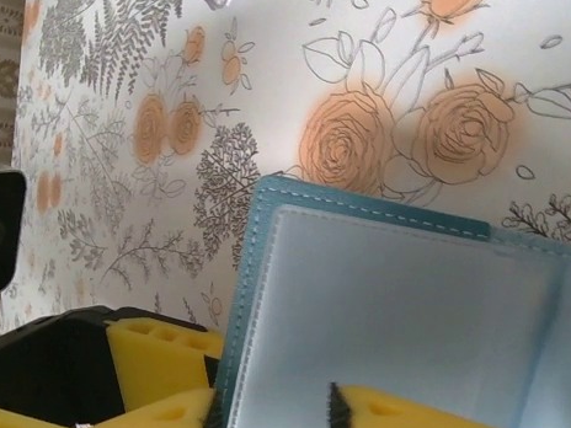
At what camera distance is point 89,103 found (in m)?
0.34

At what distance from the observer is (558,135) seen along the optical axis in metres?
0.11

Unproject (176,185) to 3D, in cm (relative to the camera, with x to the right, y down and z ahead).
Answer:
(-5.5, -1.4, 24.0)

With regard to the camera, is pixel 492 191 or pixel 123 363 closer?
pixel 492 191

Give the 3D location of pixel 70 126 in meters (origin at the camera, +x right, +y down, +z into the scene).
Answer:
(-0.170, -0.069, 0.375)

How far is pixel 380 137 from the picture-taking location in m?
0.15

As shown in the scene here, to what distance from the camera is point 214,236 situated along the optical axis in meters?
0.21

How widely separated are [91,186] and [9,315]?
27.0 cm

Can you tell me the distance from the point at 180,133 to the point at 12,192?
100 mm

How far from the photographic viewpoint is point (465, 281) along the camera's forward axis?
89 mm

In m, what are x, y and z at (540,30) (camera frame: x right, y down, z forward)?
(0.059, -0.043, 0.113)

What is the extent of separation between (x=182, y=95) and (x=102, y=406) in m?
0.15

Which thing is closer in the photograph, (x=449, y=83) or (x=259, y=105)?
(x=449, y=83)

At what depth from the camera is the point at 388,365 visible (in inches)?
3.43

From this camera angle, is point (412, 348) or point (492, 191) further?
point (492, 191)

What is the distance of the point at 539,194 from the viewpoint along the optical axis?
0.11m

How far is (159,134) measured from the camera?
25.7cm

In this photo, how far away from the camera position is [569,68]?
0.11 metres

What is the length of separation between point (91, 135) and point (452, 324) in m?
0.31

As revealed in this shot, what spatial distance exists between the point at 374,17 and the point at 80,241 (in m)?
0.27

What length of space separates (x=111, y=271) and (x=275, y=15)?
0.19 m

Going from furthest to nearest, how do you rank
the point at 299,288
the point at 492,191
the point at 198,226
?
the point at 198,226
the point at 492,191
the point at 299,288

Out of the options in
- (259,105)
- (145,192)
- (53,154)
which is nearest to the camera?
(259,105)
